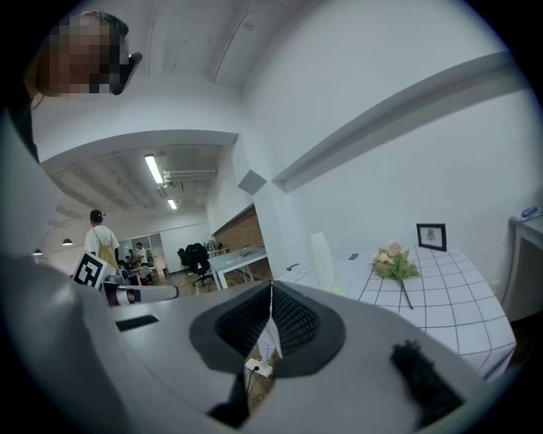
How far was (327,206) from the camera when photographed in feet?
3.144

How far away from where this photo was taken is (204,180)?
150.11 inches

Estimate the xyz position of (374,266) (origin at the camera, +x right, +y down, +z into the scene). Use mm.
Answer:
(430, 210, 440)

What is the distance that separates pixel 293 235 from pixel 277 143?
2.868 feet

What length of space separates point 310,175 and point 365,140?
0.495m

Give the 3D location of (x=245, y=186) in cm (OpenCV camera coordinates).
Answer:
(-31.5, -35.7, 142.8)

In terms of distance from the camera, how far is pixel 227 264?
4.592 ft

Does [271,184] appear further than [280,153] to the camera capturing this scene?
Yes

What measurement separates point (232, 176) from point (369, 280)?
2.437m

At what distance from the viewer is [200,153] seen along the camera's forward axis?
2.623 metres

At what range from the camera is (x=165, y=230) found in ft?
14.893

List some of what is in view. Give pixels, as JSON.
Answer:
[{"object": "flowers", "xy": [393, 263]}]

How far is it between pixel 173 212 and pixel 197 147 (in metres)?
3.905

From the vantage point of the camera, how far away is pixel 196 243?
283.1 centimetres

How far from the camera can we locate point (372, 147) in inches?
23.87

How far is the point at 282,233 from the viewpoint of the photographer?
1.180m

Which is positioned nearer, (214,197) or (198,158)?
(198,158)
